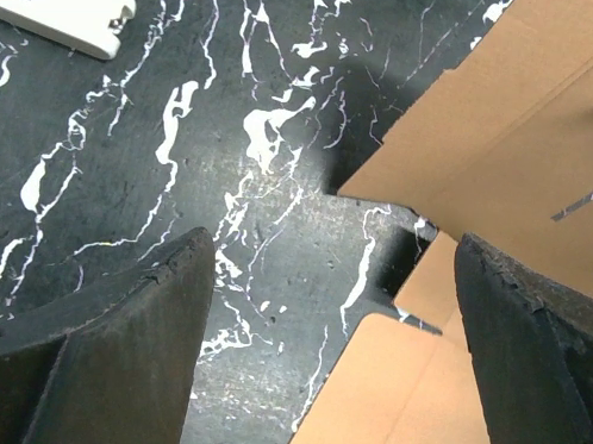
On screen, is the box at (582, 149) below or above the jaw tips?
above
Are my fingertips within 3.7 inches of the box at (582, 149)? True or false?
false
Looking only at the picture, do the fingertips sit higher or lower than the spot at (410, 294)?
higher
